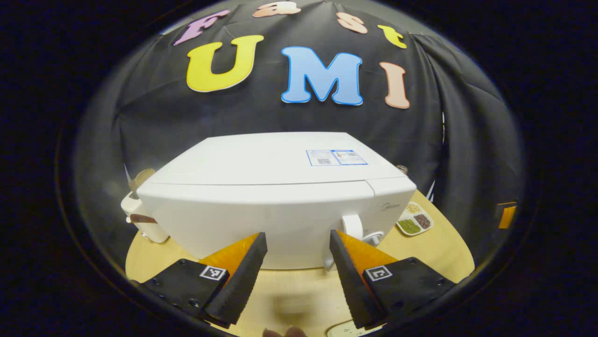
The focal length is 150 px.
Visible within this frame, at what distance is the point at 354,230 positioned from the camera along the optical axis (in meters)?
0.15

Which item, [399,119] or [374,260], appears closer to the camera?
[374,260]

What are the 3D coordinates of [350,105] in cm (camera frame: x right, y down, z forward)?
(23.0, -34.2, 59.4)

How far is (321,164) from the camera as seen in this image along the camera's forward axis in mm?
212

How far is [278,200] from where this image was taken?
150mm

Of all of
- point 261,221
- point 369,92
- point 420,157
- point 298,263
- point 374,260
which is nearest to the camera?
point 374,260

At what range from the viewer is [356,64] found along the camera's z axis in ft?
1.59

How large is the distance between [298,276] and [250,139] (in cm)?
38.8

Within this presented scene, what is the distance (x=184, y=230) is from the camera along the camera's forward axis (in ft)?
0.56

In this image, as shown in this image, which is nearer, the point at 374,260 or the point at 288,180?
the point at 374,260

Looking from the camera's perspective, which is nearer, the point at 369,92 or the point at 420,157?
the point at 369,92

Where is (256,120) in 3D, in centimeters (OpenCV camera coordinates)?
(-17.9, -24.1, 56.7)

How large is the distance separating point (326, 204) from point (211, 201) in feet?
0.42

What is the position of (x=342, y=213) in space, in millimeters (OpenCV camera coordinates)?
(52, 58, 168)

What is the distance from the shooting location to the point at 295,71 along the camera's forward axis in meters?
0.49

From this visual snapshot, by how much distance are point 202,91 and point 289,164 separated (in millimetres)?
581

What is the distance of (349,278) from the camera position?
0.07 metres

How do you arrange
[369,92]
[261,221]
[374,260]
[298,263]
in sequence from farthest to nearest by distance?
[369,92] > [298,263] > [261,221] > [374,260]

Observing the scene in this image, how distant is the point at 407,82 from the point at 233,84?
889 mm

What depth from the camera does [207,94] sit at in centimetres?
44.8

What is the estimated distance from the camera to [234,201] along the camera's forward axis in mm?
144

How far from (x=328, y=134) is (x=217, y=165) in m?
0.30

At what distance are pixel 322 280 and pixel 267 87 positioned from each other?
74.2 centimetres
